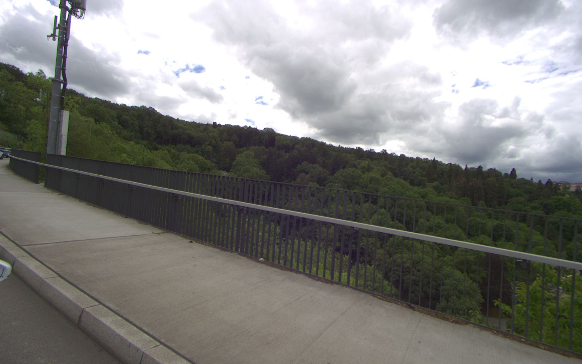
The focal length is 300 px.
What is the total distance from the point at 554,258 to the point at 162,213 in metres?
6.65

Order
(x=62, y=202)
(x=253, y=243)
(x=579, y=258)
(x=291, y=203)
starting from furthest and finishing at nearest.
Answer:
(x=253, y=243), (x=62, y=202), (x=291, y=203), (x=579, y=258)

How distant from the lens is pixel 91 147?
83.0 feet

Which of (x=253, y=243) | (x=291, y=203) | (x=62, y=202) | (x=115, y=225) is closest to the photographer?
(x=291, y=203)

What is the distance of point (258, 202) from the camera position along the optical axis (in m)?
5.27

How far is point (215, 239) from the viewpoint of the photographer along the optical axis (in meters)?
22.7

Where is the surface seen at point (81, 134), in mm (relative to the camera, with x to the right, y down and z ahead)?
(-18816, -4744, 26708)

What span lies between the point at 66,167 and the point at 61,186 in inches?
29.0

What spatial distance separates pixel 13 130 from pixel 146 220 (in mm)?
103087

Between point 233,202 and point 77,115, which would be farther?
point 77,115

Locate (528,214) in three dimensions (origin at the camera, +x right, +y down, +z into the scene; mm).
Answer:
(2551, 257, 3233)

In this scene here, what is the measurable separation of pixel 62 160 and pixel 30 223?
19.3ft

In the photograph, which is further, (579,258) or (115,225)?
(115,225)

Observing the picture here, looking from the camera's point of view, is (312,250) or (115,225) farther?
(312,250)

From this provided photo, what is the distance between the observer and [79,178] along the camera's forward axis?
31.5 feet

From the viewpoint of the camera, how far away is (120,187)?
7891mm

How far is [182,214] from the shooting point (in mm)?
6324

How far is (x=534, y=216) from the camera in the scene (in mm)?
3144

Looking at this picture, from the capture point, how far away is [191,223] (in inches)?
236

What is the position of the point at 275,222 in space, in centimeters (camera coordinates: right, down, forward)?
(-26, 50, 483)

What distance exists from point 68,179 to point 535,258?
488 inches

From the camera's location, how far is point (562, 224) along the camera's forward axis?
9.88 ft

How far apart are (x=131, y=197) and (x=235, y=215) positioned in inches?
144
